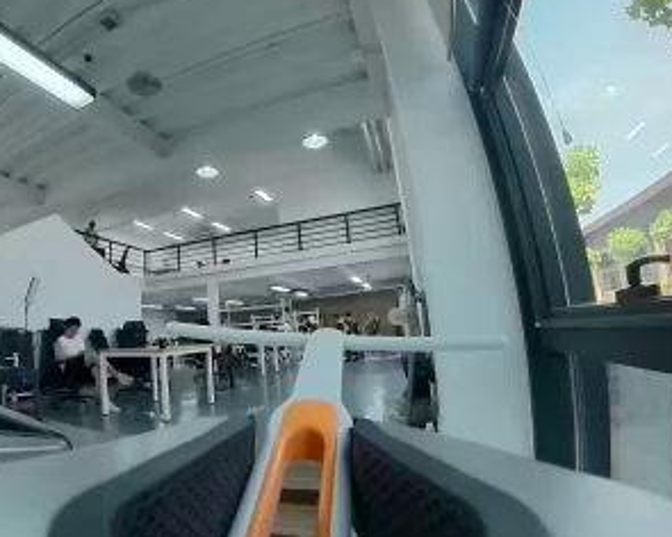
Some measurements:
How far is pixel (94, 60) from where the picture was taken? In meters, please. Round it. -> About 1.79 meters.
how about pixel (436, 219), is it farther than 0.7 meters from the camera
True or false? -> true
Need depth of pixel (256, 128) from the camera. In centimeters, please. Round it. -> Its depth is about 266 centimeters.
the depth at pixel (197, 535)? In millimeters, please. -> 69 millimeters, roughly.
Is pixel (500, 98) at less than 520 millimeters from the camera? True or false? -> false
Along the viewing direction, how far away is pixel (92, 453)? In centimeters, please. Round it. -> 6 centimeters from the camera.
